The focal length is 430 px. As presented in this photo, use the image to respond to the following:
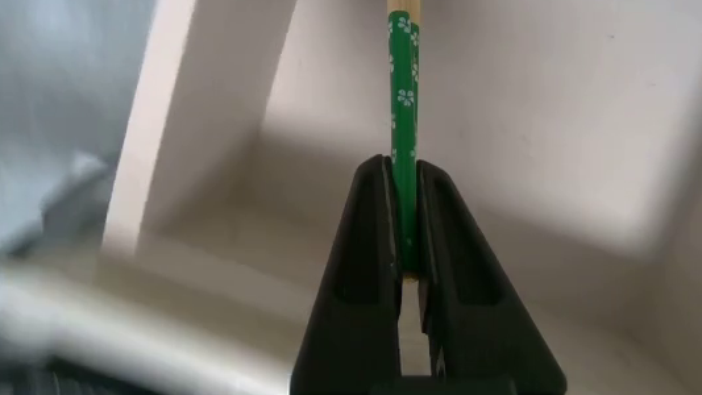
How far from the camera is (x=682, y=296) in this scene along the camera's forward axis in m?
0.28

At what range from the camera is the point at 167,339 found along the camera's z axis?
191mm

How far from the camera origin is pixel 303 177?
0.34 metres

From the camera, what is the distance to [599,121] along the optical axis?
0.32m

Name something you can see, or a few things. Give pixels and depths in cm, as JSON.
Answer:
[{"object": "chopstick", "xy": [402, 28], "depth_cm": 13.1}]

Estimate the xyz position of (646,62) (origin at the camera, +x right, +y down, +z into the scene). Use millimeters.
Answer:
(222, -101, 307)

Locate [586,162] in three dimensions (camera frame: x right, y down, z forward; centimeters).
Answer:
(18.3, -2.7, 32.4)

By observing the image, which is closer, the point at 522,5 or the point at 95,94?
the point at 522,5

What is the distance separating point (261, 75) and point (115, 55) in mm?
611

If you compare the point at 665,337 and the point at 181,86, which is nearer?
the point at 181,86

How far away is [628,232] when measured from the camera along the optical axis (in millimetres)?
326

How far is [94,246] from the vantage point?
221mm

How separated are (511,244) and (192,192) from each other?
0.24 metres

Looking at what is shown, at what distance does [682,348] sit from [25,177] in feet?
3.41

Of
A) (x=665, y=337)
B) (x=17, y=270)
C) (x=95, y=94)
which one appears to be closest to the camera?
(x=17, y=270)

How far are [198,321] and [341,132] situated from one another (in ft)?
0.61

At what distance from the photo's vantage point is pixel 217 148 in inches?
10.96

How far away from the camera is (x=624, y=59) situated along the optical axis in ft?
1.01
